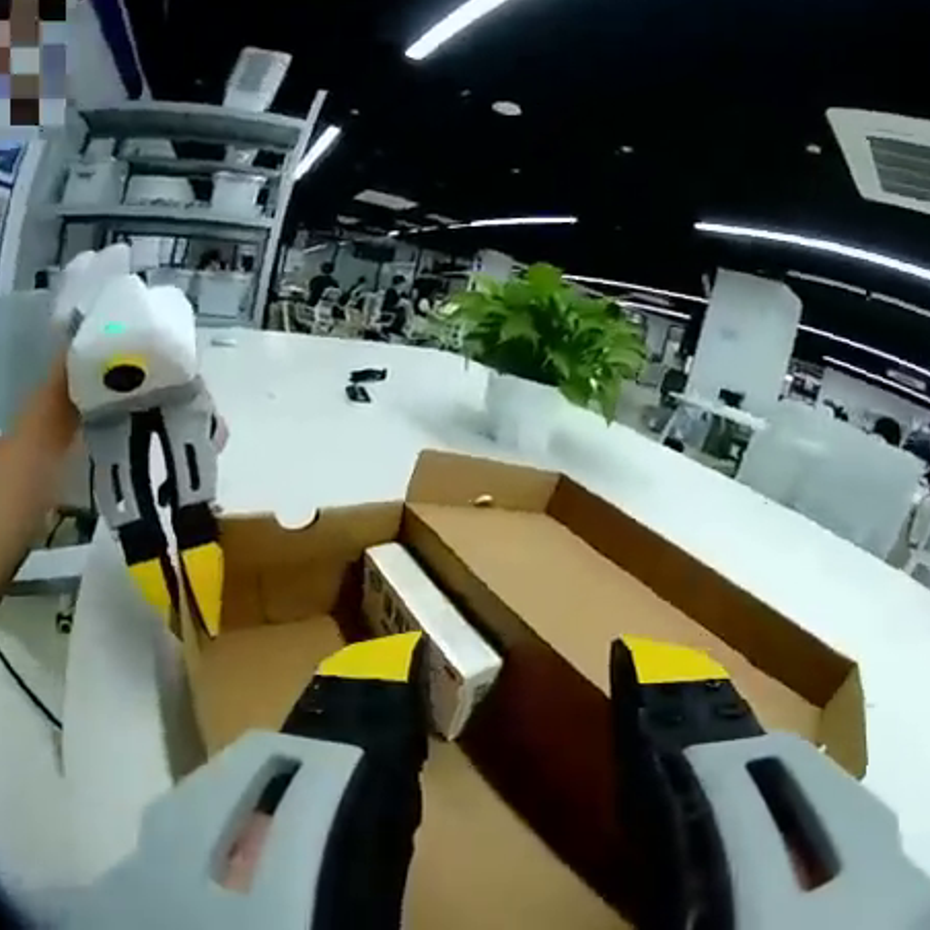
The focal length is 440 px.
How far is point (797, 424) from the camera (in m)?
0.964
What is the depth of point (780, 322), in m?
4.578
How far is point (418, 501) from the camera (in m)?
0.300
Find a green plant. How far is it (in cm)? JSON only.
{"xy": [533, 328], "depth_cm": 69.2}
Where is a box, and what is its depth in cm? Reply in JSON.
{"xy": [400, 599], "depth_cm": 23.1}
